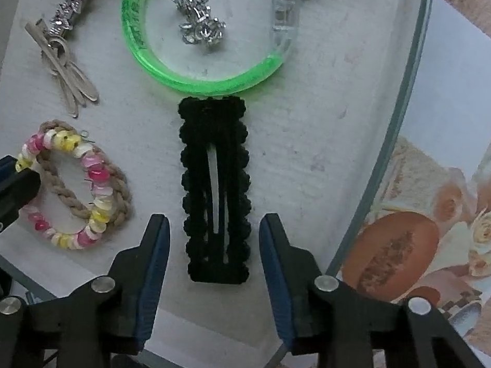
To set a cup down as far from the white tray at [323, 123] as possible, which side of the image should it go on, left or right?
left
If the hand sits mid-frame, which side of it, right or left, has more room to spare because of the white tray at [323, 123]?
left
